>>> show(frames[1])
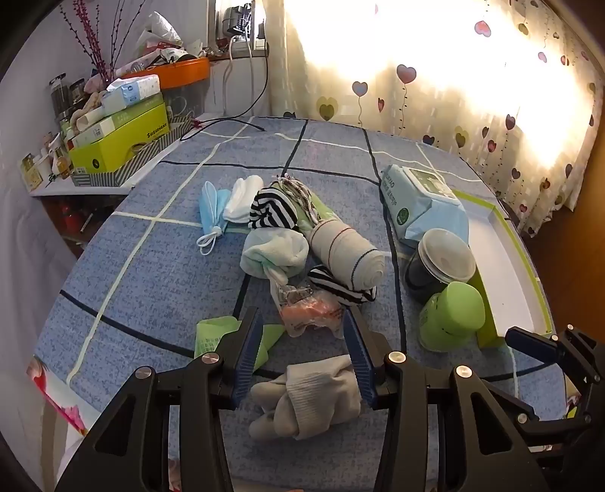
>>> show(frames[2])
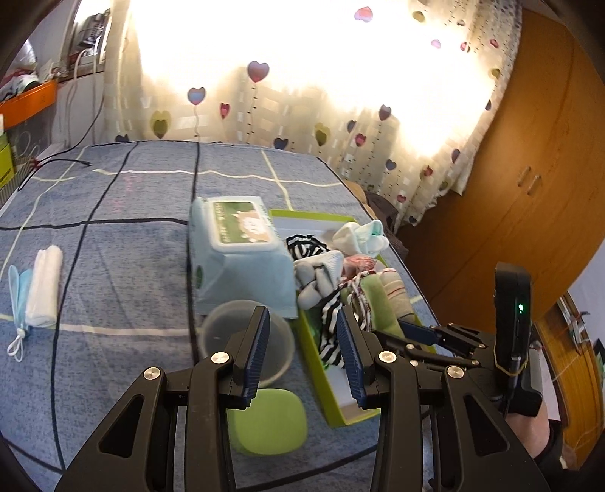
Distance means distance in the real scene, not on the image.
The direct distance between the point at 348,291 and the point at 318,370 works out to 3.3 in.
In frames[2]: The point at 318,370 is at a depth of 7.6 in.
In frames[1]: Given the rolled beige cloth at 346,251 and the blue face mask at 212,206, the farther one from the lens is the blue face mask.
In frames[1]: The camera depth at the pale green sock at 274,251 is 8.1 in.
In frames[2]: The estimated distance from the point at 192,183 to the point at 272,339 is 12.5 in.
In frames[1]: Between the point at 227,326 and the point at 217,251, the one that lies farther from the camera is the point at 217,251.
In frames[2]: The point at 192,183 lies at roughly 14.3 in from the camera.
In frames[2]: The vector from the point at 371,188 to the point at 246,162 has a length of 24.8 in.
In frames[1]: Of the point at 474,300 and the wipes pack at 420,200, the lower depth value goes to the point at 474,300.
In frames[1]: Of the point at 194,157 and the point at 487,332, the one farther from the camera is the point at 194,157.
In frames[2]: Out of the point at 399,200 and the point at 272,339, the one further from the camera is the point at 399,200.
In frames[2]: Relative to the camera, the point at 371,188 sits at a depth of 36.9 in.
